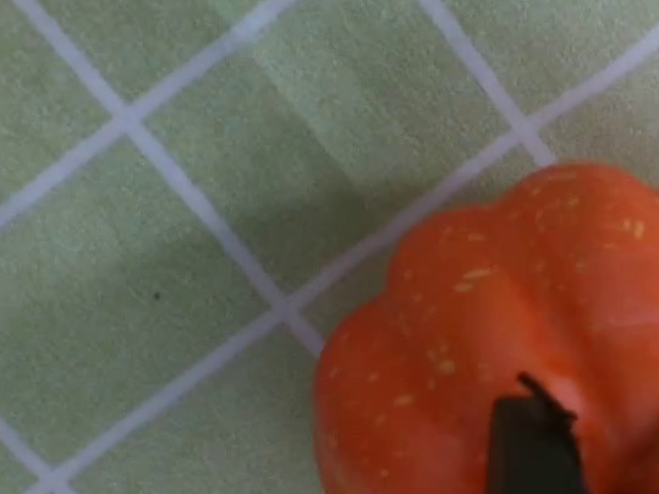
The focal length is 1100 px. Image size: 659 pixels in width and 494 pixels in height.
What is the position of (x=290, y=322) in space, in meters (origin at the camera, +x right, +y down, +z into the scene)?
(-0.006, 0.012, 0.183)

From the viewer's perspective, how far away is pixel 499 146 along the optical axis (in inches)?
7.00

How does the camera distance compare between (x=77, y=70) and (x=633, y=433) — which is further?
(x=77, y=70)

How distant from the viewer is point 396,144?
0.579ft

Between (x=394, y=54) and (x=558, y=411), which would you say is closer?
(x=558, y=411)

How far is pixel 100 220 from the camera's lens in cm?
17.5

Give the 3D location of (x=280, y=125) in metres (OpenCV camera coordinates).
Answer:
(-0.008, -0.019, 0.174)

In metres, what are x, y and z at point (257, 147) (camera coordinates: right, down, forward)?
(-0.011, -0.016, 0.175)

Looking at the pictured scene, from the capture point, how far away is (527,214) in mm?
144

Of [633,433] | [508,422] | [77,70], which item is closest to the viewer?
[508,422]

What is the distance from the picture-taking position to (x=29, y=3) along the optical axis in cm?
16.5

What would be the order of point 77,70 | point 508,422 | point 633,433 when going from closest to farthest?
point 508,422 < point 633,433 < point 77,70

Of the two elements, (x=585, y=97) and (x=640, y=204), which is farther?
(x=585, y=97)

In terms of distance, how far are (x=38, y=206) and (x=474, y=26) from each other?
74 millimetres

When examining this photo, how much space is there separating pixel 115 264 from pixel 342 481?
0.190ft

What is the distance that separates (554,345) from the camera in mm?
131

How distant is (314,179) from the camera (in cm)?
17.7

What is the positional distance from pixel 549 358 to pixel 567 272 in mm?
11

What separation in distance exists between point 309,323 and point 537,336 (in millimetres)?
58

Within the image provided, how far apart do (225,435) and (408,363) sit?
2.30 inches

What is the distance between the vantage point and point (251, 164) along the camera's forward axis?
17.5 cm

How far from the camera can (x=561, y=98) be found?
0.177m

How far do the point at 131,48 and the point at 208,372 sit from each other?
0.054m
